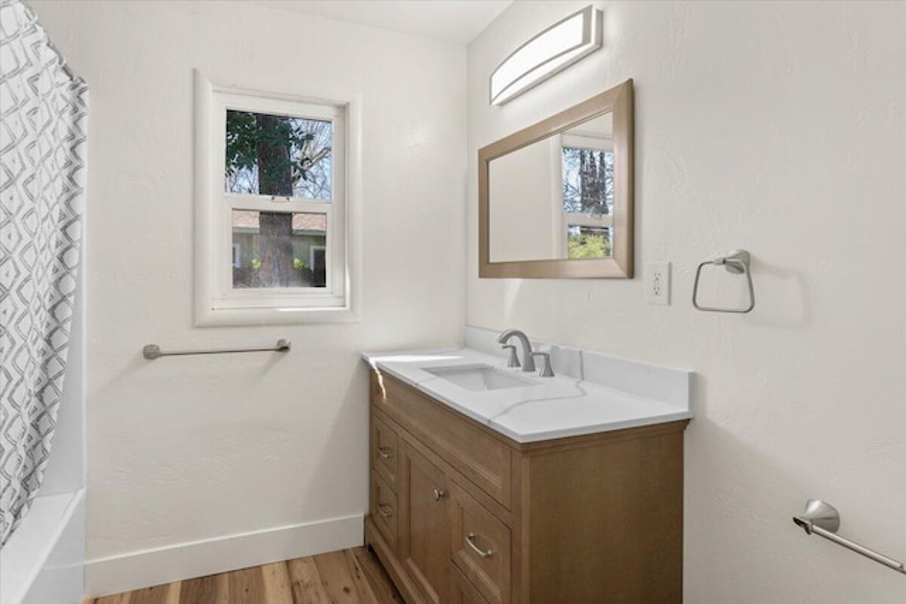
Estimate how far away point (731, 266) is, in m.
1.310
